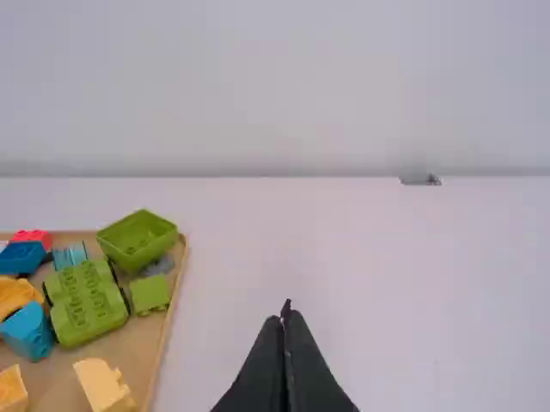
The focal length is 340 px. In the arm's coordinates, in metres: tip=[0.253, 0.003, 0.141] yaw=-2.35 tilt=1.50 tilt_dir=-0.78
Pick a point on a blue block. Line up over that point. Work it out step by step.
Blue block: pixel (27, 331)
Going straight down, the gripper lands: below the image
Offset right in the image ≈ -0.205 m
Offset up in the image ≈ 0.115 m
Image right, in the arm's axes = (cos(yaw), sin(yaw)) = (cos(-2.35), sin(-2.35)) = (-0.703, -0.711)
Image up, in the arm's axes = (-sin(yaw), cos(yaw)) = (0.711, -0.703)
Move = offset right × image right + offset up × image up = -0.205 × (-0.703, -0.711) + 0.115 × (0.711, -0.703) = (0.226, 0.065) m
Target = tip + move = (0.253, 0.003) + (0.226, 0.065) = (0.479, 0.068) m
Distance to move = √(0.226² + 0.065²) = 0.235 m
Lined up to begin with (within 0.02 m)? 0.235 ≥ 0.02, so no
